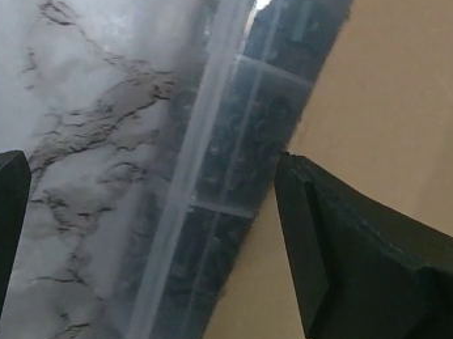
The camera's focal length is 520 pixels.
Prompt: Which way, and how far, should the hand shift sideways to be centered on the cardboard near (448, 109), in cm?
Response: The side offset from the fingertips to the cardboard near (448, 109) works out to 11.3 cm right.

